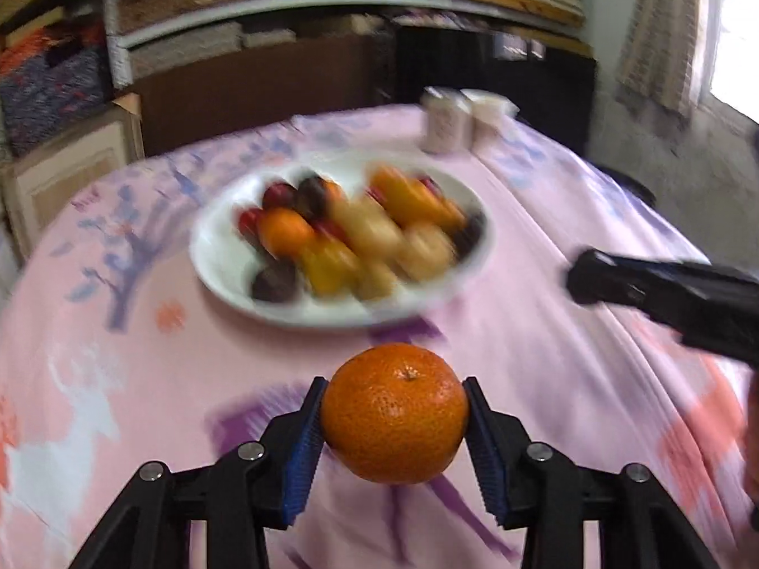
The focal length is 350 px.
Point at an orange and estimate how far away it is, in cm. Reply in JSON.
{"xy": [394, 408], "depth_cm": 9.3}
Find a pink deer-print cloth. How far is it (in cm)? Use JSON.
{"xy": [114, 366], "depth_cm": 19.7}
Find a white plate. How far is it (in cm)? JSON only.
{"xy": [223, 259], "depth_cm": 26.1}
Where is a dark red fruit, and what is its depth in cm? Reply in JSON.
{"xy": [279, 194], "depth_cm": 29.7}
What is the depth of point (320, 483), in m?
0.16
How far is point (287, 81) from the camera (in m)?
0.92
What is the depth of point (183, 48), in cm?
73.5
